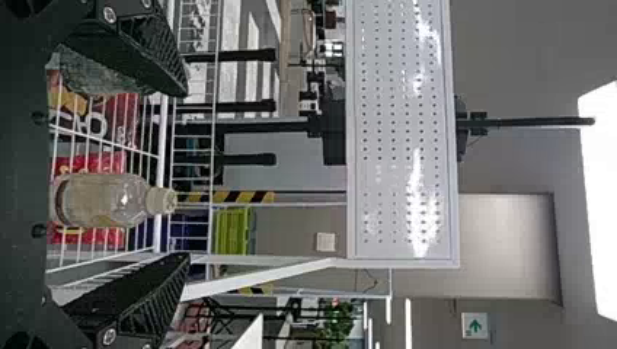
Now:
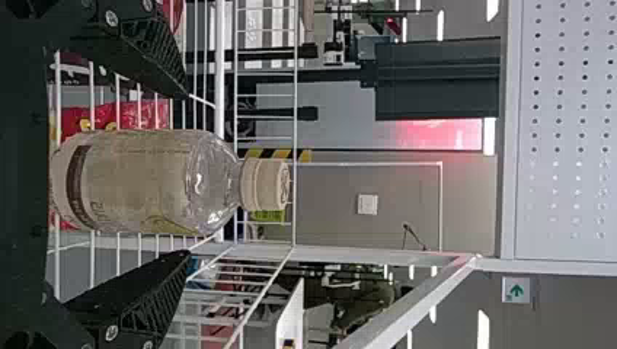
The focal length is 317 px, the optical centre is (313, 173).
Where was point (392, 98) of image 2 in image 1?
[339, 145]
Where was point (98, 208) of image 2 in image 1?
[70, 211]
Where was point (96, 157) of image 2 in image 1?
[71, 186]
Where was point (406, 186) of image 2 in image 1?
hidden
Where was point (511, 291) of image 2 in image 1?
[470, 327]
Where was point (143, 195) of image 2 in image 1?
[94, 204]
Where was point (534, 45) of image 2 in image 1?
[363, 120]
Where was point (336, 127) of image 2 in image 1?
[297, 171]
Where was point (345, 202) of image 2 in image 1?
[305, 240]
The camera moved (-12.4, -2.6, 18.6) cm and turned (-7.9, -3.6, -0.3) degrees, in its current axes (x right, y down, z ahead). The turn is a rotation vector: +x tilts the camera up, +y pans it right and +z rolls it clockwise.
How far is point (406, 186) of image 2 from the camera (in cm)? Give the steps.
Match in image 1: hidden, so can't triangulate
Depth by eye ≈ 197.7 cm
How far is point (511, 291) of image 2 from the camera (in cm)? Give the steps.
Match in image 1: (470, 327)
Lens distortion: small
Without the rotation = (470, 327) rotated by (7.9, 3.6, 0.3) degrees = (485, 281)
Disparity in x = 485 - 511 = -26 px
Pixels from centre = 485 - 313 = 172 px
Depth = (focal length · move right - pixels from centre · move ahead) / disparity = (317 · (-12.4) - 172 · 18.6) / (-26) = (-3930.8 - 3199.2) / (-26) = -7130 / (-26) = 274.2 cm
